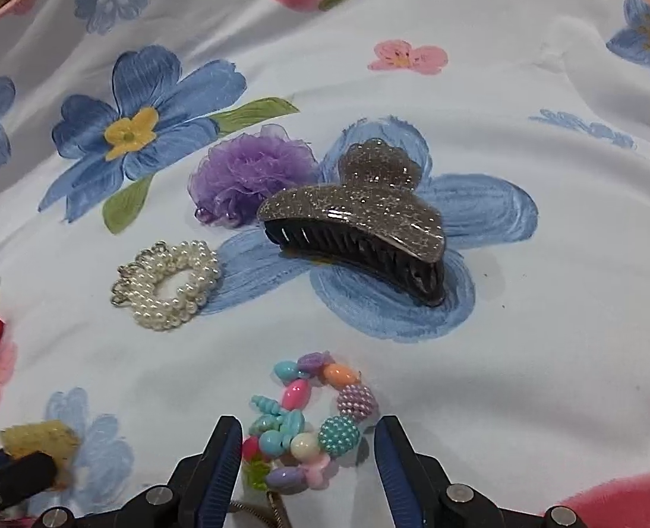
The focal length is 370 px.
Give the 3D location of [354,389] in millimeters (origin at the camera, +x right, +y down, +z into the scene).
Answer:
(10, 43, 120)

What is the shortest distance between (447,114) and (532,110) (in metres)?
0.086

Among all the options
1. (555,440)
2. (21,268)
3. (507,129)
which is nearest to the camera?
(555,440)

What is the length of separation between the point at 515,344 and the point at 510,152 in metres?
0.135

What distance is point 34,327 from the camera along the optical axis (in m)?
0.216

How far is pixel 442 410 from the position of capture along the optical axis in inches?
4.35

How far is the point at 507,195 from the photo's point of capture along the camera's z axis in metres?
0.175

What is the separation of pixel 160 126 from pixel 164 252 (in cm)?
23.1

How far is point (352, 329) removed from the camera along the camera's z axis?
13.6 cm

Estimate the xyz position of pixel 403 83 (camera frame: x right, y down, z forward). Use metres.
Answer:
(0.070, -0.164, 0.296)

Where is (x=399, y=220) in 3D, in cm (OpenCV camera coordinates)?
(2.8, -1.7, 13.8)

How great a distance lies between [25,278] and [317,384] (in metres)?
0.321

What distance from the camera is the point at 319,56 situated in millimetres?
355

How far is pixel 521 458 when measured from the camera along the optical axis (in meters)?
0.092

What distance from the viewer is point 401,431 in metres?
0.097

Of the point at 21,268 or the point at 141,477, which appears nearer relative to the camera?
the point at 141,477

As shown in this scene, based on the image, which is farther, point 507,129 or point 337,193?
point 507,129

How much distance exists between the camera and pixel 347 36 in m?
0.360

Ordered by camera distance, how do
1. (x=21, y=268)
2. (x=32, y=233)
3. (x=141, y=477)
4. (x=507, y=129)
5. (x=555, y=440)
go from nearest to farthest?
(x=555, y=440)
(x=141, y=477)
(x=507, y=129)
(x=21, y=268)
(x=32, y=233)

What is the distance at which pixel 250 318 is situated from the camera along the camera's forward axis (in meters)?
0.155

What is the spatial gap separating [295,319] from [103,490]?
12.0 centimetres

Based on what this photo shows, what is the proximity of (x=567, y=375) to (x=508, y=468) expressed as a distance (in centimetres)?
4.0

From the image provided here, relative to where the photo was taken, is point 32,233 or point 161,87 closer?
point 32,233
